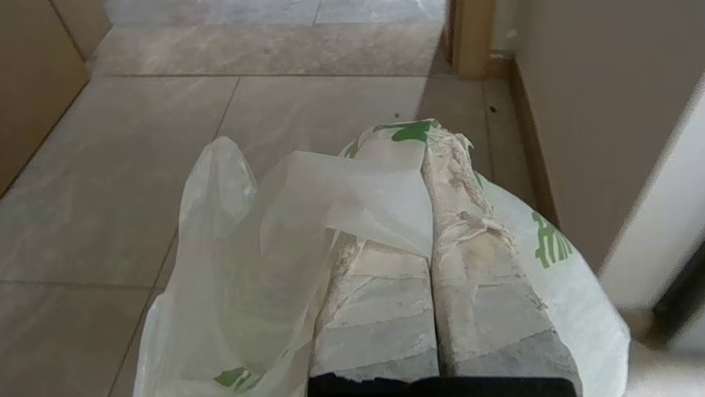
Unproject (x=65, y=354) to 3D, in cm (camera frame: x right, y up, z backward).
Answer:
(-45.9, -24.9, -82.9)

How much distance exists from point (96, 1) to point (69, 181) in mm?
625

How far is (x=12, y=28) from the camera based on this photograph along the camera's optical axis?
1072 mm

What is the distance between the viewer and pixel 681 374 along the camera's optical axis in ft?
2.375

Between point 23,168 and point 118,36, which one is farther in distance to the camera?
point 118,36

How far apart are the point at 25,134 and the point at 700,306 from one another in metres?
1.292

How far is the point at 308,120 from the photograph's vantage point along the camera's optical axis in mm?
1155

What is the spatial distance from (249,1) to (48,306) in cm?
105.4

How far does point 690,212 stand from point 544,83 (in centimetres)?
43.1

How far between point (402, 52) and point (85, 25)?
0.864 m

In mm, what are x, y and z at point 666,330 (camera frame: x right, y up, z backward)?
(449, -189, -706)

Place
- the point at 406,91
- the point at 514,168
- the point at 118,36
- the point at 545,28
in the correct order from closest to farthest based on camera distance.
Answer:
1. the point at 545,28
2. the point at 514,168
3. the point at 406,91
4. the point at 118,36

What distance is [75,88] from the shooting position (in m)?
1.275

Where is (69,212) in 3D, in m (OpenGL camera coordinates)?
(-0.566, -0.028, -1.025)

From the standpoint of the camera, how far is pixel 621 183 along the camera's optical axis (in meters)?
0.599

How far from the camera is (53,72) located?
3.917 ft

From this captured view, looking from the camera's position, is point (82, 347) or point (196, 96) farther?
point (196, 96)

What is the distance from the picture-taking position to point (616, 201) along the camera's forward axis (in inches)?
24.24

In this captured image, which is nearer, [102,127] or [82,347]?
[82,347]

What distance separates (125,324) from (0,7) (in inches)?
28.51

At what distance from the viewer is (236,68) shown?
1.307 metres

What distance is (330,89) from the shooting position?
121.9 centimetres

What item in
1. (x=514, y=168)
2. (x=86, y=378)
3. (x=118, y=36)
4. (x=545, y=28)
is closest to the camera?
(x=86, y=378)
